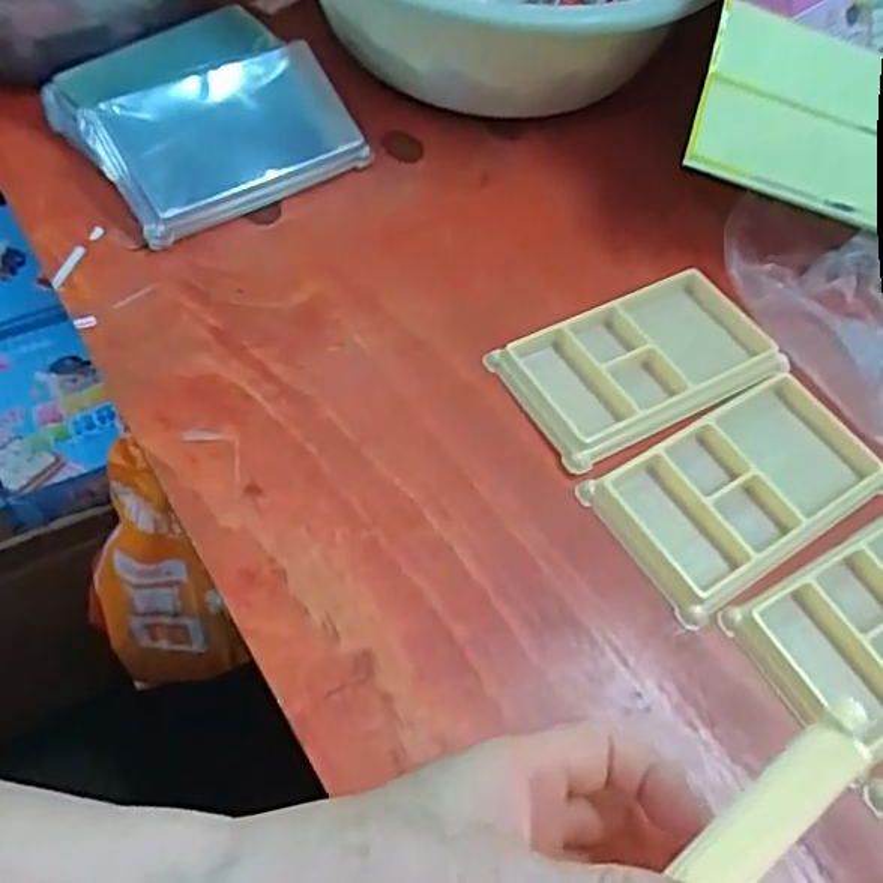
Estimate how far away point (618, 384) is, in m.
0.418
